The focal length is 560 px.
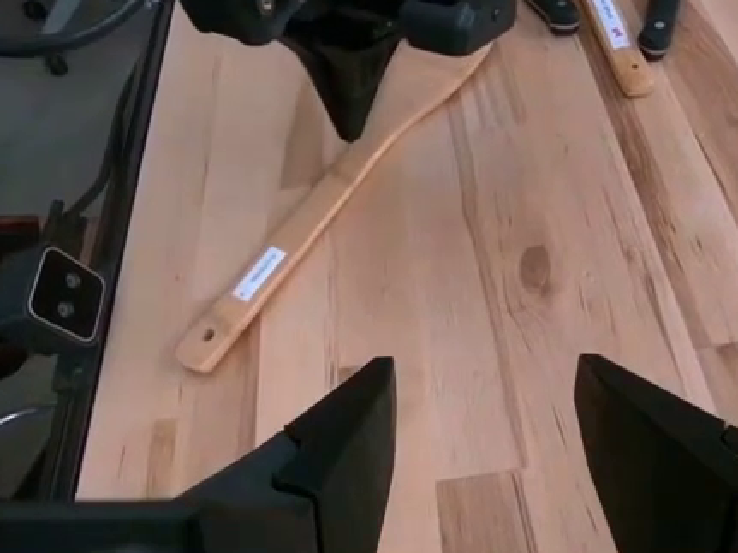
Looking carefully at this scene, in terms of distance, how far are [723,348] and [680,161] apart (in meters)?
0.117

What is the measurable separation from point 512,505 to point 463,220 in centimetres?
15.9

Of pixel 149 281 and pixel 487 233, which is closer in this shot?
pixel 487 233

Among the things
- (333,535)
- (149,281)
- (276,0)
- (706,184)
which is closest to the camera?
(333,535)

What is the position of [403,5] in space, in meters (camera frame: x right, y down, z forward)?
(0.016, -0.119, 0.243)

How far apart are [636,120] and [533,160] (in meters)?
0.069

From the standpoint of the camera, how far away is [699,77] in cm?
32.7

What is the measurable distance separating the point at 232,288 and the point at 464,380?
14.8cm

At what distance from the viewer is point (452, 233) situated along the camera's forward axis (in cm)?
31.9

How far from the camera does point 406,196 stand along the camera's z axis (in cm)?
34.2

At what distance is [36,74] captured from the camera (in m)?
2.063

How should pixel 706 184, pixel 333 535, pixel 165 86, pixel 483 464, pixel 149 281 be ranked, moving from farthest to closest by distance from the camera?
pixel 165 86 → pixel 149 281 → pixel 706 184 → pixel 483 464 → pixel 333 535

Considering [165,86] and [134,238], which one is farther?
[165,86]

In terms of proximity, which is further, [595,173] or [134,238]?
[134,238]

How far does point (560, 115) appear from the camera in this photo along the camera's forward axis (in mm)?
342

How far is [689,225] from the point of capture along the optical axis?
282 mm

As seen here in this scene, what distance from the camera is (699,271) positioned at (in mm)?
268

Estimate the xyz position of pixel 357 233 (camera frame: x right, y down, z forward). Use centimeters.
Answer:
(-0.6, -2.6, 33.7)

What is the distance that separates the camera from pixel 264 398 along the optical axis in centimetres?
30.0

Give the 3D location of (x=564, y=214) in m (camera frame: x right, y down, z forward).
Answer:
(0.112, -0.035, 0.306)

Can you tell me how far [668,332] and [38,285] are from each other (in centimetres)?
32.1

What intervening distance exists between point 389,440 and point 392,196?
0.854 feet

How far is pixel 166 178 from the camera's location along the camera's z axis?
15.84 inches
